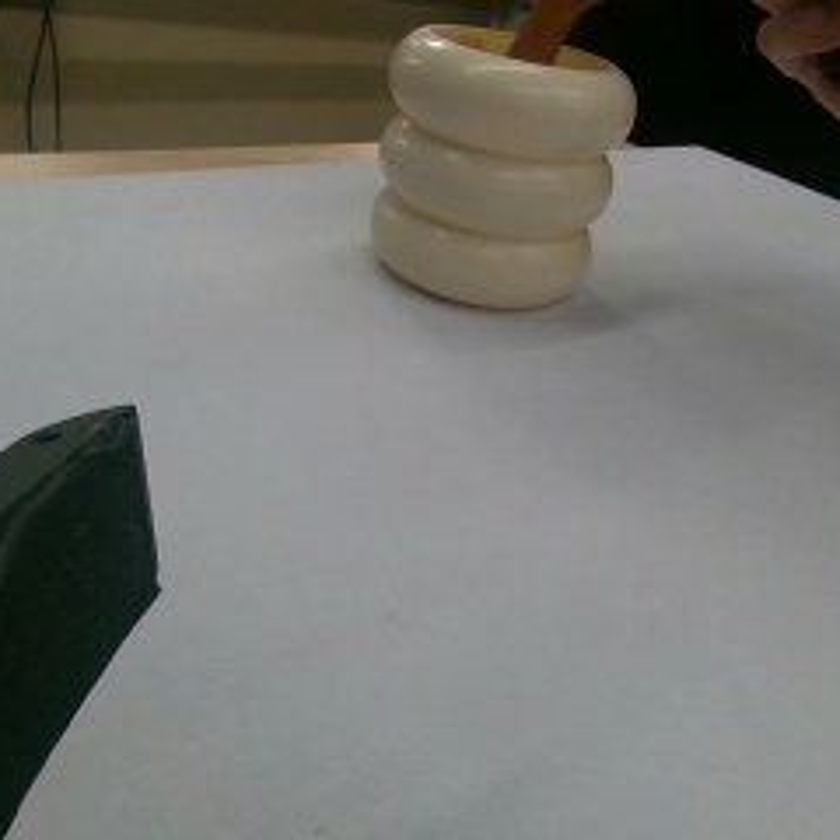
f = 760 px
Operator: how wide would u say the cream holder at x=502, y=131 is
Robot: about 9.6 centimetres
Operator: What is the depth value of the cream holder at x=502, y=131?
Robot: about 28.8 centimetres
